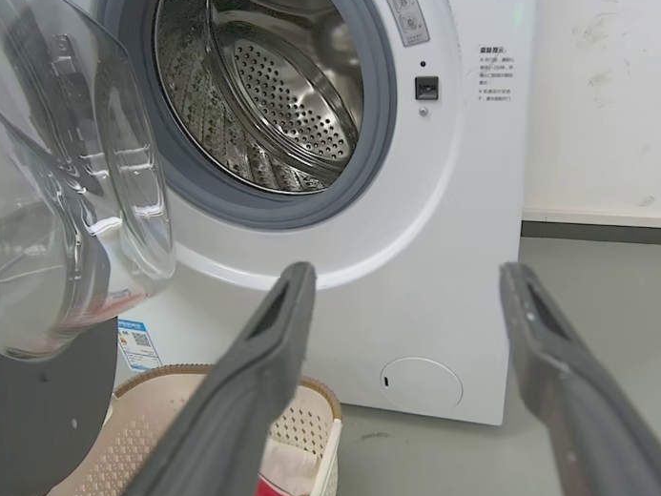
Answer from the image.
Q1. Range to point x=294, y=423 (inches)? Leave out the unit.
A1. 24.6

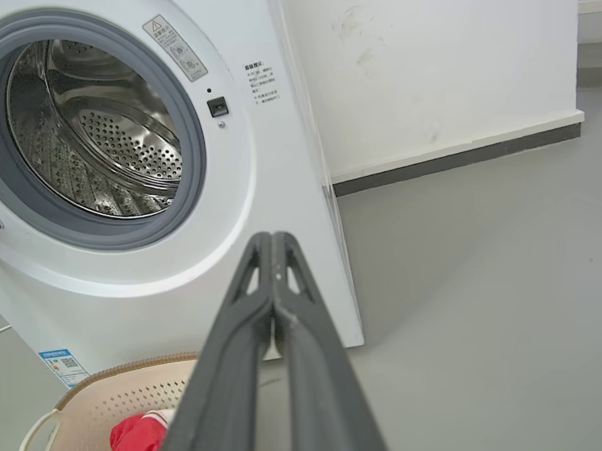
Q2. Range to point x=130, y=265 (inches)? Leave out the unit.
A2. 24.0

